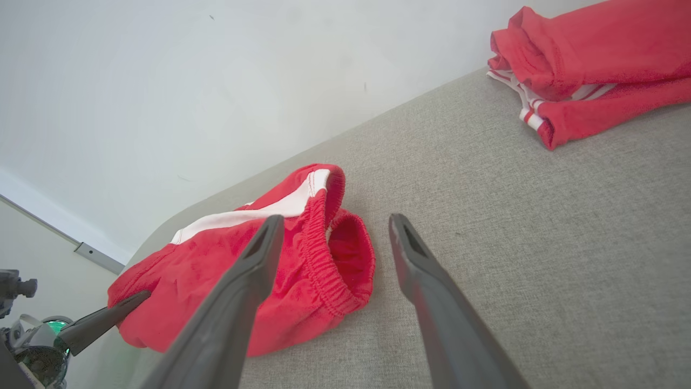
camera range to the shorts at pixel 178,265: 0.247 m
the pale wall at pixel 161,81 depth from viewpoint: 0.525 m
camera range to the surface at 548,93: 0.176 m
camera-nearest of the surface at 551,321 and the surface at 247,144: the surface at 551,321
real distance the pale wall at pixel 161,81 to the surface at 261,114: 0.211 m
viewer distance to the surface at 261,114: 0.546 m
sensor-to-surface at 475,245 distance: 0.159 m
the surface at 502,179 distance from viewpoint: 0.179 m
